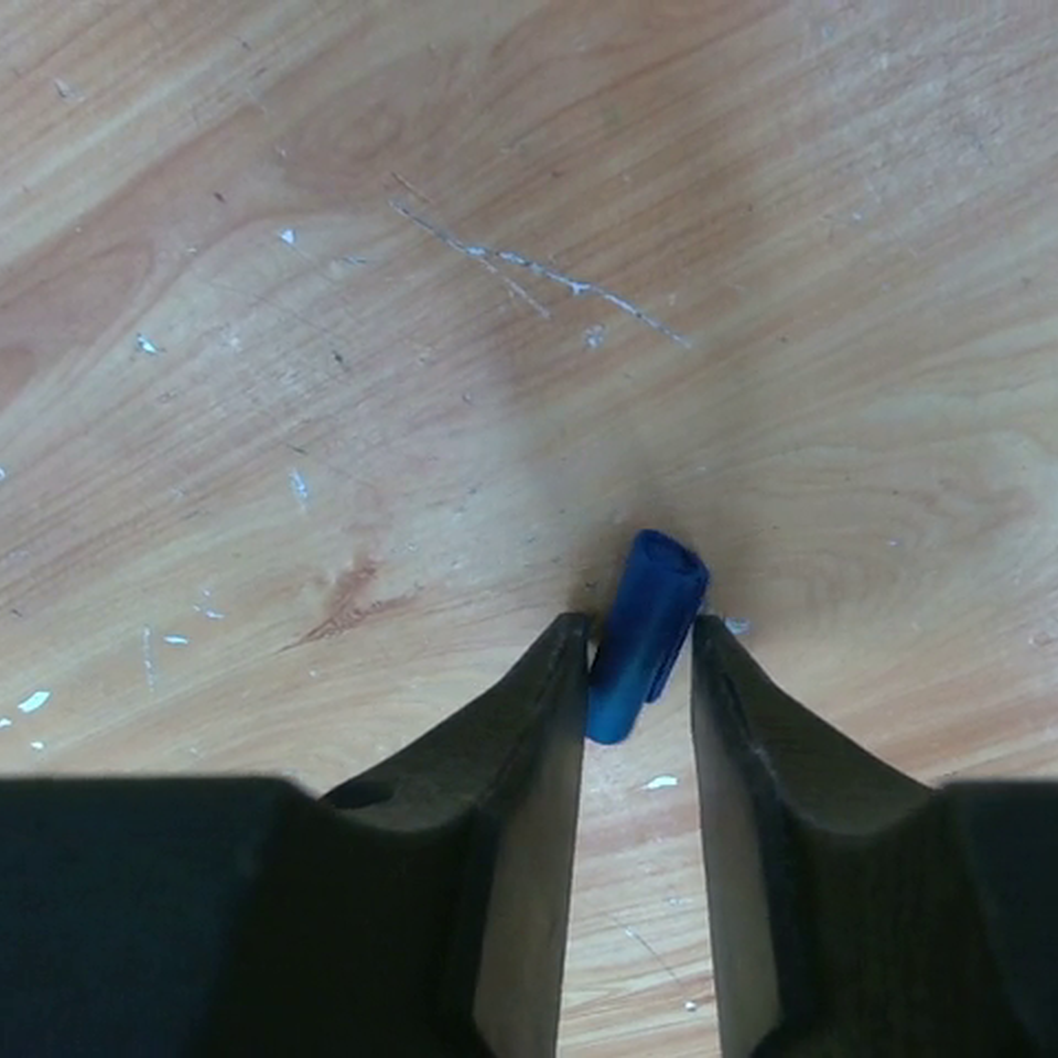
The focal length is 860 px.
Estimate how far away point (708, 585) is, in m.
0.145
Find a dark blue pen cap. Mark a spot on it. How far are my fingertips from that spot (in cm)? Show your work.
Where the fingertips would meet: at (609, 636), depth ≈ 14.9 cm
Dark blue pen cap: at (664, 583), depth ≈ 13.7 cm
Ahead = object depth - fingertip depth = 13.7 - 14.9 = -1.2 cm
Right of the fingertips ≈ 0.9 cm
Down from the fingertips ≈ -1.0 cm
Straight-line distance = √(ahead² + right² + down²) = √((-1.2)² + 0.9² + (-1.0)²) = 1.8 cm
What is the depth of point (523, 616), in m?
0.151
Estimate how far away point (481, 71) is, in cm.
10.4
